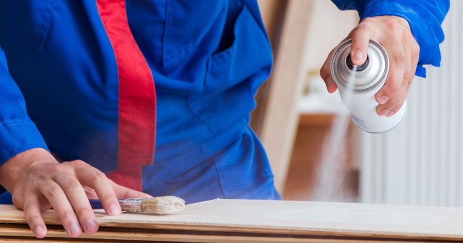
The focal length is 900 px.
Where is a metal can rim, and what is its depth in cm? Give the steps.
Pixel: (342, 84)
Opposite edges: (330, 67), (388, 68)
Apparent size = √((388 − 330)² + (68 − 67)²) = 58 px
Real size ≈ 6.9 cm
Distance from the camera = focal length × real size ÷ apparent size = 900 × 6.9 ÷ 58 = 107.1 cm
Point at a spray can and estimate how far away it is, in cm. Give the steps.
Pixel: (364, 86)
Opposite edges: (347, 40), (380, 132)
Apparent size = √((380 − 347)² + (132 − 40)²) = 98 px
Real size ≈ 11.6 cm
Distance from the camera = focal length × real size ÷ apparent size = 900 × 11.6 ÷ 98 = 106.5 cm
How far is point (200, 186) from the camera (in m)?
1.38
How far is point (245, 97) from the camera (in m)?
1.37
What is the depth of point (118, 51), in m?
1.22
